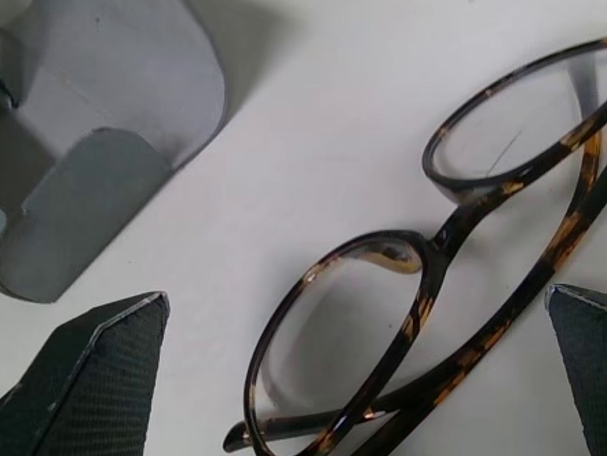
Operator: In the actual world, the spot at [359, 364] is how far from the spot at [156, 156]? Reply in plain English.
Robot: It's about 0.09 m.
Operator: In the actual world, the spot at [281, 64] is how far from the spot at [156, 335]? Reply in plain English.
Robot: It's about 0.11 m.
Operator: In the actual world, the spot at [256, 234] is how far from the spot at [489, 83]? Reply in plain English.
Robot: It's about 0.08 m.
Operator: Pick the nearer of the spot at [156, 335] and the spot at [281, 64]. Reply in plain English.
Robot: The spot at [156, 335] is in front.
Operator: distance camera the spot at [359, 364]
Reply in plain English.
Robot: It's 0.13 m away.
